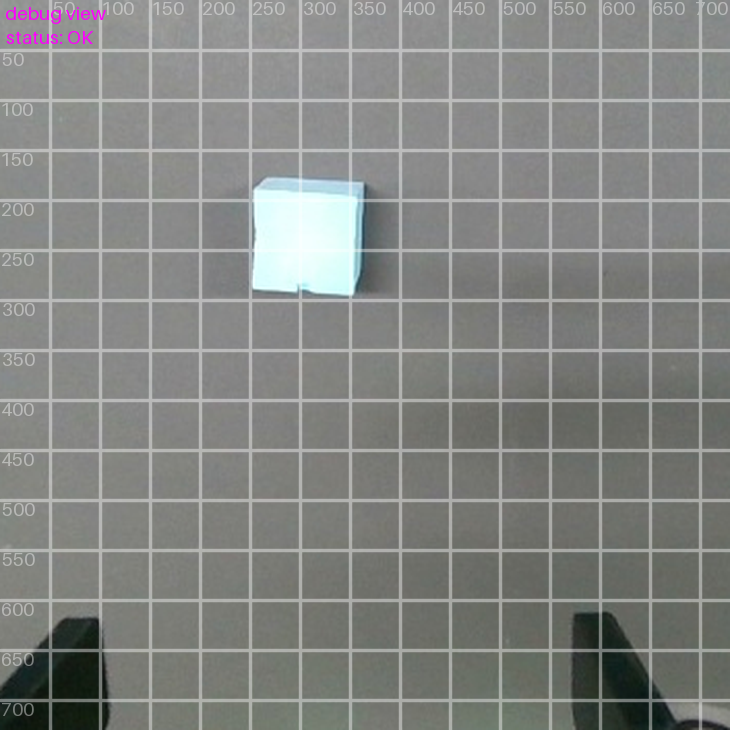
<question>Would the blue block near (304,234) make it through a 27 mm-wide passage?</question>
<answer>No.</answer>
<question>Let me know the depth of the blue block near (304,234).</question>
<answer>469 mm or so.</answer>
